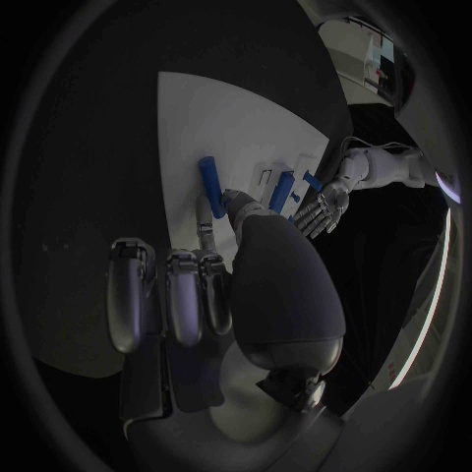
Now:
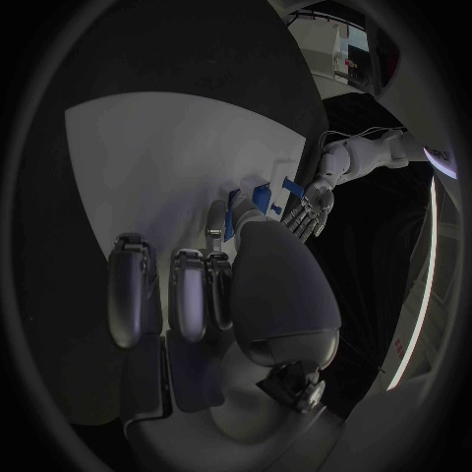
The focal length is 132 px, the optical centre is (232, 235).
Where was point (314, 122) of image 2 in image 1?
[338, 125]
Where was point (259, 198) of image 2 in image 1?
[284, 182]
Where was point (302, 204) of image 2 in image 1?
[318, 200]
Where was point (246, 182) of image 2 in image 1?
[275, 166]
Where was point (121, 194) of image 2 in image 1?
[185, 150]
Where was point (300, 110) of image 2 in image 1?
[326, 112]
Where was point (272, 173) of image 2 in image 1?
[296, 164]
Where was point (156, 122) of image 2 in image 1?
[219, 103]
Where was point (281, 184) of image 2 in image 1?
[302, 176]
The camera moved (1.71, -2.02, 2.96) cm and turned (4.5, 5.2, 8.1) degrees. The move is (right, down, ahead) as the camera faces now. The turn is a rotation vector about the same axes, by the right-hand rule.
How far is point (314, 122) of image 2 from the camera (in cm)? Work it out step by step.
Match in image 1: (338, 125)
Lens distortion: too large to triangulate
Depth ≈ 30.3 cm
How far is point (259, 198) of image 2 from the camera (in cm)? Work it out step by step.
Match in image 1: (284, 182)
Lens distortion: too large to triangulate
Depth ≈ 15.4 cm
